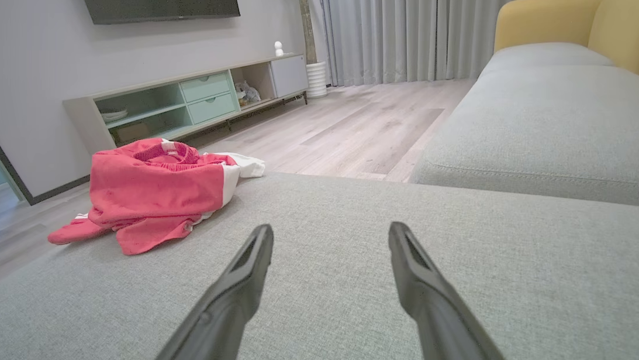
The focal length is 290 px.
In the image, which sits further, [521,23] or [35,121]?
[521,23]

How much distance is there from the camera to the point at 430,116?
202.2 centimetres

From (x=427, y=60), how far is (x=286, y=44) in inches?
61.68

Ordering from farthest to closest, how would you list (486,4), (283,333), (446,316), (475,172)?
1. (486,4)
2. (475,172)
3. (283,333)
4. (446,316)

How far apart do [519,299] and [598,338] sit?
4.6 cm

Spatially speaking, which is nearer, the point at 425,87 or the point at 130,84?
the point at 130,84

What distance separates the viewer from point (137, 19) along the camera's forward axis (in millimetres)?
1971

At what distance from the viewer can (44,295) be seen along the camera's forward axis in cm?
30.0

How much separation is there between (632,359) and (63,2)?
253.2 centimetres

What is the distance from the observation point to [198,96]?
210.2 cm

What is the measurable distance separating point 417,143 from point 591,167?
3.926 ft

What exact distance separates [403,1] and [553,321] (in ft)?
12.26

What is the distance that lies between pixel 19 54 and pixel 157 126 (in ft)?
2.60

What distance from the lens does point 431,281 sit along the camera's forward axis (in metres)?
0.07

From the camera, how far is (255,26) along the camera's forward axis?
290.8cm

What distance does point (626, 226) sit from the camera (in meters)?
0.25

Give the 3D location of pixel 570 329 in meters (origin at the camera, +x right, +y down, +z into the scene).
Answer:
(0.157, 0.092, 0.162)

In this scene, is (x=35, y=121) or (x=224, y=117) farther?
(x=224, y=117)

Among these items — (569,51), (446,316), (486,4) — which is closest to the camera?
(446,316)

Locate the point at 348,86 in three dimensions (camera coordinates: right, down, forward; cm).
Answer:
(37.4, -120.9, 388.1)

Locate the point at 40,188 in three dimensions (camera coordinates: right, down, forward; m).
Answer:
(-1.657, 0.050, 1.690)

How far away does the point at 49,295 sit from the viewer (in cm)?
30.0

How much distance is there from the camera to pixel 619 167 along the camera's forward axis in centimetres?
40.9
